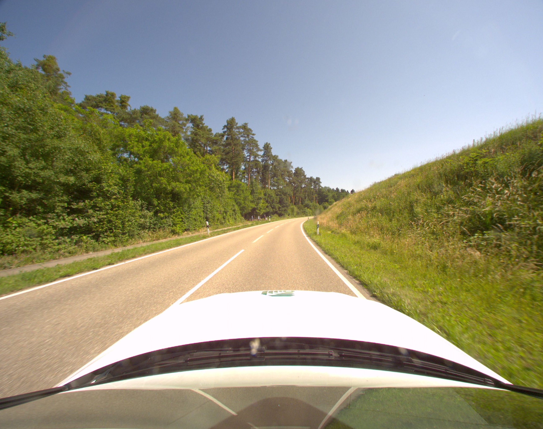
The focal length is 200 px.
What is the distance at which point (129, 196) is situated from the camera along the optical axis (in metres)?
12.6

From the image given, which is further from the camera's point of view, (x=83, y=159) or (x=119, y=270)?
(x=83, y=159)

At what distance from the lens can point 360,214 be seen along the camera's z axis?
614 inches

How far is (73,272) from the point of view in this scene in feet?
16.8

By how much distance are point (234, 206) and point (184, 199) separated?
54.2 feet

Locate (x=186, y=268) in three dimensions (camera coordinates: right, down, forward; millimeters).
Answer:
(-2509, 1536, 5720)

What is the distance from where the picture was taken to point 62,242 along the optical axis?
30.7ft

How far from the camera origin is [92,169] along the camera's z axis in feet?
34.6

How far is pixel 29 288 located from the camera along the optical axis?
13.7 feet

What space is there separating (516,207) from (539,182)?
1.22m

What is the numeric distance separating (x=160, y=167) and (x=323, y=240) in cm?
1160

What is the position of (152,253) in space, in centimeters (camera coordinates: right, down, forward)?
(-481, 156, 798)

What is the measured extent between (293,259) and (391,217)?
746 cm

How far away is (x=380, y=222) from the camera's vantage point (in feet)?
36.9

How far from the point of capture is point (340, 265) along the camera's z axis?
234 inches

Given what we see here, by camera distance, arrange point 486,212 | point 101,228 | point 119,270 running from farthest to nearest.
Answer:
1. point 101,228
2. point 486,212
3. point 119,270

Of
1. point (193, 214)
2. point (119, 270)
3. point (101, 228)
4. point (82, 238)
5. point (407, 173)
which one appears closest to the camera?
point (119, 270)

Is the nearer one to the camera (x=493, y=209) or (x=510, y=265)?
(x=510, y=265)

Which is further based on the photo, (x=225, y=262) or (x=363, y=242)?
(x=363, y=242)

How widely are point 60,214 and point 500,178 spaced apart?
18.4 metres

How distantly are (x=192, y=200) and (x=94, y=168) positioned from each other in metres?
9.64

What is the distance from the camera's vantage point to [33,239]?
8.23 m

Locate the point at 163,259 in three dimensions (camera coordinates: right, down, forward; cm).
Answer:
(-387, 156, 702)
